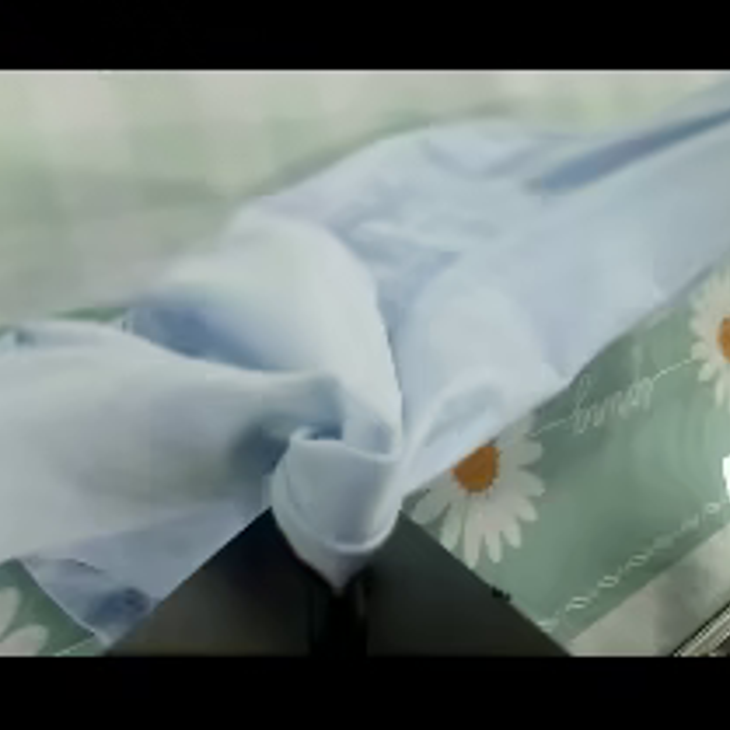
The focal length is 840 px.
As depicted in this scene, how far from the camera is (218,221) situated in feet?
1.298

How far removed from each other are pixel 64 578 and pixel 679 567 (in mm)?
434

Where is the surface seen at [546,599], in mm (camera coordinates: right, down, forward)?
(107, 139, 497)

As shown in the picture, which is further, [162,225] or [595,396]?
[595,396]

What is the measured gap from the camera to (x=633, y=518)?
1.851 ft

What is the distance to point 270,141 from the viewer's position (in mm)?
421

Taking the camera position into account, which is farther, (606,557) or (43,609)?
(606,557)

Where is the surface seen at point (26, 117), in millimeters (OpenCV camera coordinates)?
(-140, -103, 346)

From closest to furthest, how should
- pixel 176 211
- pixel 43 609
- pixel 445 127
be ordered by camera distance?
pixel 43 609, pixel 176 211, pixel 445 127

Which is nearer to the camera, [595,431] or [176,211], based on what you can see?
[176,211]

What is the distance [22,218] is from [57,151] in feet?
0.113

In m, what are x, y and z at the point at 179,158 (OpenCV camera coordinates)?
(-0.086, -0.095, 0.388)

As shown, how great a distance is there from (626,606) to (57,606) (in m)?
0.369

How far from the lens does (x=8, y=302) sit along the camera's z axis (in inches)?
13.01

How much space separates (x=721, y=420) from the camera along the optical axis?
0.652 m

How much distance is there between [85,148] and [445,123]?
224mm

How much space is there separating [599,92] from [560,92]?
1.74 inches

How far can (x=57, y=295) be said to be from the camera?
34.3 centimetres

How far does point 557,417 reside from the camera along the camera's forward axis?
1.742 ft

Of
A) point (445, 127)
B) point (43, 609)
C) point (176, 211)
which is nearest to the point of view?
point (43, 609)

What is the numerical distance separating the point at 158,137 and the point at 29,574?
0.651ft

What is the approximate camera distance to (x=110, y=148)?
36.7 centimetres

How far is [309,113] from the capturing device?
0.439 meters
